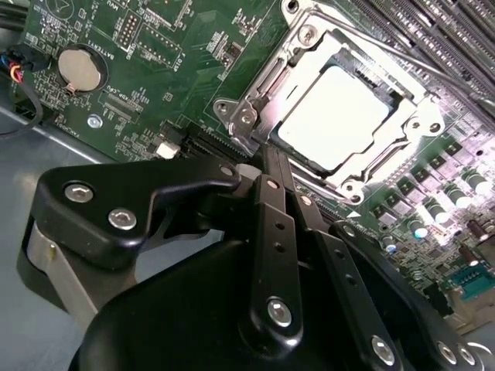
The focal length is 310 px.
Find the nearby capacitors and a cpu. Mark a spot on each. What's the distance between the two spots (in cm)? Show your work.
Nearby capacitors: pixel (433, 209), depth ≈ 17.9 cm
Cpu: pixel (334, 115), depth ≈ 14.7 cm
Offset across the image ≈ 8.3 cm
Depth offset = 17.9 − 14.7 = 3.2 cm
Total distance = √(offset across the image² + depth offset²) = √(8.3² + 3.2²) = 8.9 cm
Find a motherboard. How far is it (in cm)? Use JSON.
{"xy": [155, 70], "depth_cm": 14.9}
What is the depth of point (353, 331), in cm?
6.6
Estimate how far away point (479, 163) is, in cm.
16.6
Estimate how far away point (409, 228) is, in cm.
18.9
